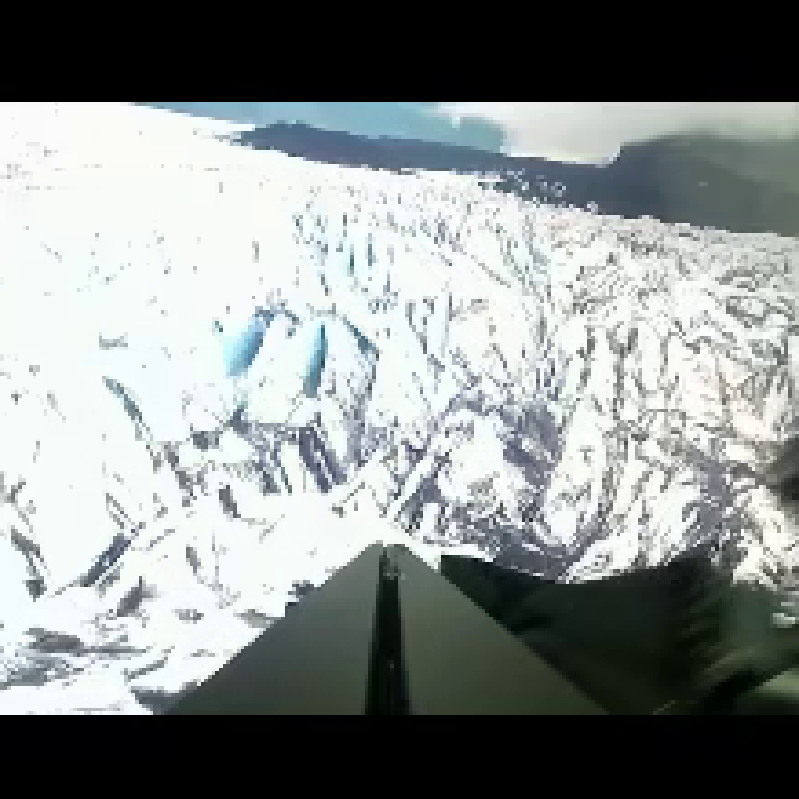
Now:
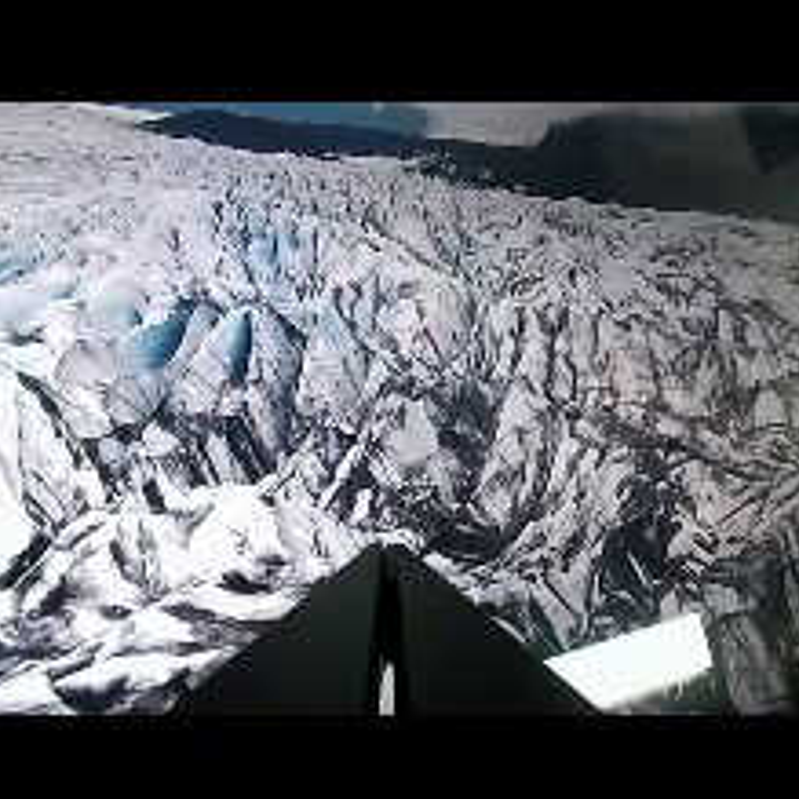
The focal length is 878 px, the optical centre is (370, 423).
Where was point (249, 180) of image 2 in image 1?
[328, 194]
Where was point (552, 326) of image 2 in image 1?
[621, 345]
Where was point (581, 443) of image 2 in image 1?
[648, 465]
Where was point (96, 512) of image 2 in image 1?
[173, 516]
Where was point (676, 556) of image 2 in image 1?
[742, 583]
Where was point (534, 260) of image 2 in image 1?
[605, 279]
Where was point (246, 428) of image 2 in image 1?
[318, 439]
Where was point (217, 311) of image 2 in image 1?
[293, 322]
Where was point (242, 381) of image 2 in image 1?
[316, 392]
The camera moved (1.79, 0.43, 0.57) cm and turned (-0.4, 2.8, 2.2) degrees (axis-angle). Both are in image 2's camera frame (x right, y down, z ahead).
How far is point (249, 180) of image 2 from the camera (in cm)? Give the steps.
Same point in image 1: (328, 194)
Lens distortion: small
With the camera's turn undone = (328, 194) rotated by (0.4, -2.8, -2.2) degrees = (276, 189)
Parallax in x = 276 − 249 = 27 px
Pixels from centre = 276 − 370 = -94 px
Depth = (focal length × move right − pixels from centre × move ahead) / parallax = (878 × 1.79 − (-94) × 0.57) / 27 = (1571.62 − (-53.58)) / 27 = 1625.2 / 27 = 60.2 cm
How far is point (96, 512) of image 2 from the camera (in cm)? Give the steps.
Same point in image 1: (173, 516)
Lens distortion: small
With the camera's turn undone = (173, 516) rotated by (0.4, -2.8, -2.2) degrees = (131, 519)
Parallax in x = 131 − 96 = 35 px
Pixels from centre = 131 − 370 = -239 px
Depth = (focal length × move right − pixels from centre × move ahead) / parallax = (878 × 1.79 − (-239) × 0.57) / 35 = (1571.62 − (-136.23)) / 35 = 1707.85 / 35 = 48.8 cm
